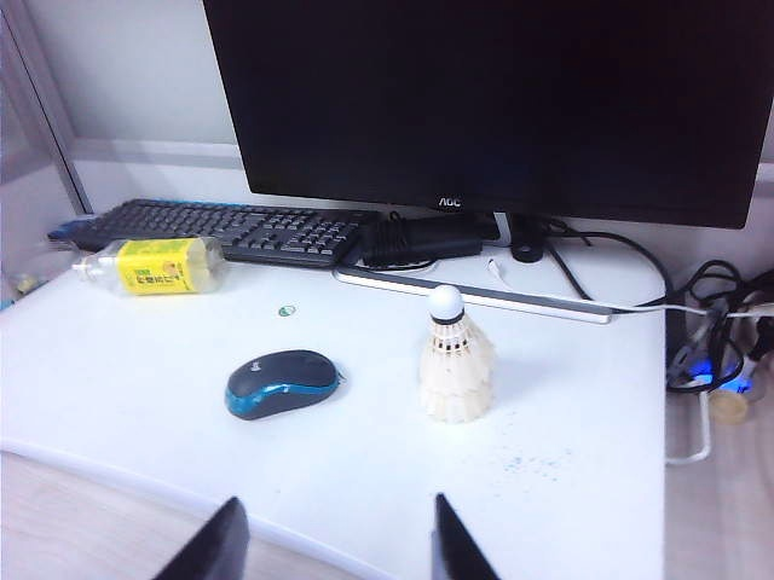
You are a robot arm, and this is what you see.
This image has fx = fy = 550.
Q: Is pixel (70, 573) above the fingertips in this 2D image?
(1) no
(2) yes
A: 1
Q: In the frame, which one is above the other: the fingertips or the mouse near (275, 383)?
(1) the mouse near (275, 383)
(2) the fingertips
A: 1
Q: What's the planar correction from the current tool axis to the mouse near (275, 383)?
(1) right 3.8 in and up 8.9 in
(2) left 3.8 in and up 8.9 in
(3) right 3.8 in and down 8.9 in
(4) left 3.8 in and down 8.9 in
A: 4
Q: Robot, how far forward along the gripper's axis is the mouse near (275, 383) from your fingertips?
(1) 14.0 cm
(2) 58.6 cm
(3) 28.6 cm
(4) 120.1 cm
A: 3
